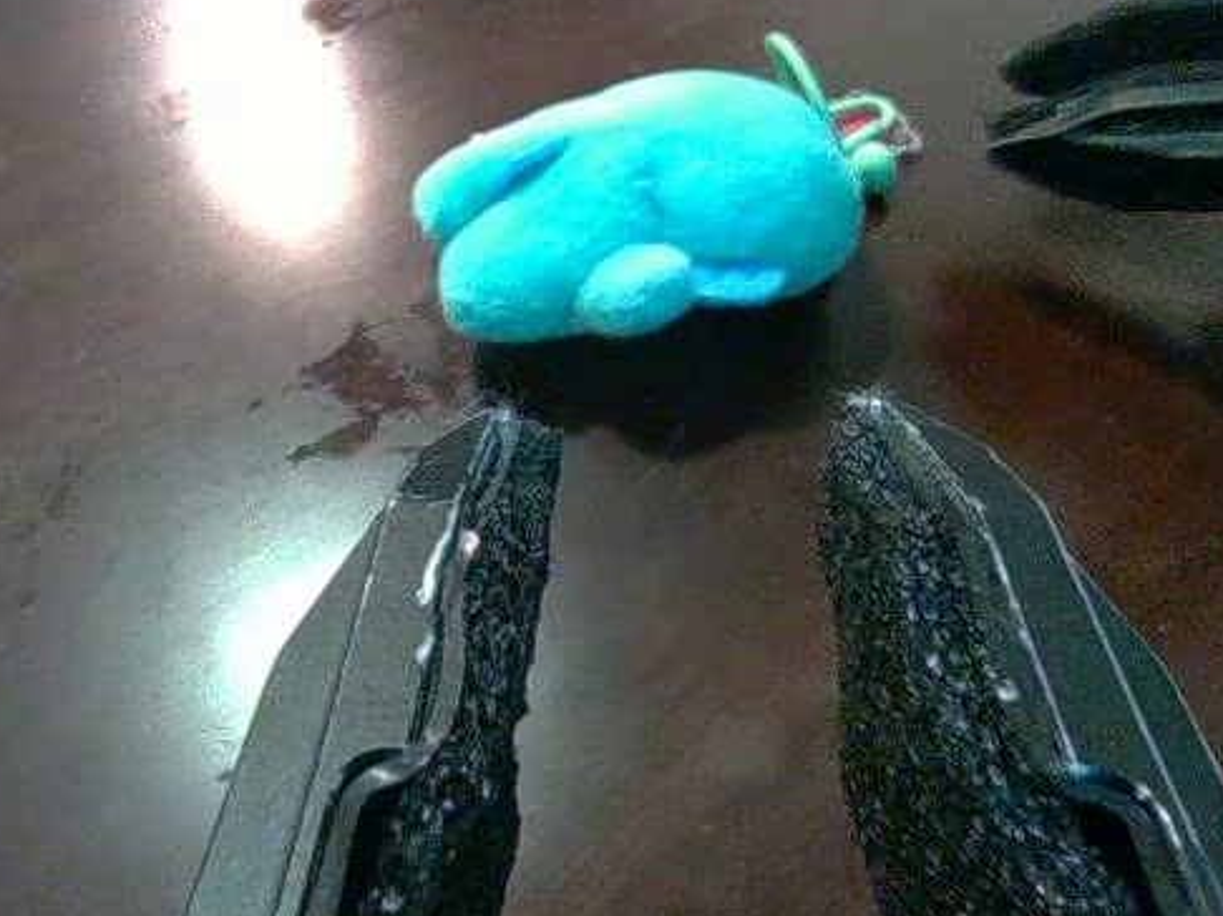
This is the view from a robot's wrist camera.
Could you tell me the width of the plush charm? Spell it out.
fifty-one millimetres

